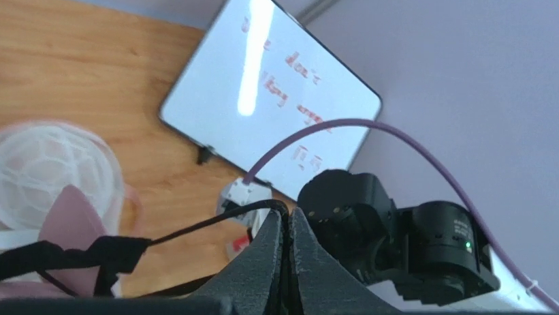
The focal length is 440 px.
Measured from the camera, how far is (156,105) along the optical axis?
786mm

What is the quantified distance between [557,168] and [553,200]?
57 millimetres

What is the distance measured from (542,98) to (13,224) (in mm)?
843

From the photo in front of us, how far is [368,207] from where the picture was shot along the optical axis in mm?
347

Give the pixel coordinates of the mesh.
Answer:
(41, 161)

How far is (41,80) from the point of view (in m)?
0.65

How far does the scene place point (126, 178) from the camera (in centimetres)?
68.3

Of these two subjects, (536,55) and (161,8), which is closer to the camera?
(536,55)

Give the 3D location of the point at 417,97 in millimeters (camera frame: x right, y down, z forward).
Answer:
(289, -126, 917)

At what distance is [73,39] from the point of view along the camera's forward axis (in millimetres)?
715

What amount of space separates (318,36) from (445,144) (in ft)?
1.33

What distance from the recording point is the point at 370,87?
96.0 centimetres

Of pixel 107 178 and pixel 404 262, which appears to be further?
pixel 107 178

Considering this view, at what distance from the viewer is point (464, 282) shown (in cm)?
36.0

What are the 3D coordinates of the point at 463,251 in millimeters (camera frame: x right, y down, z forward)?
(152, 78, 362)

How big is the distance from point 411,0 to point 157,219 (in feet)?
2.19

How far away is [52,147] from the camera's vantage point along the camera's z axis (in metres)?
0.61

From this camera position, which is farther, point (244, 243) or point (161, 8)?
point (161, 8)

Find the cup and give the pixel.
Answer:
(73,222)
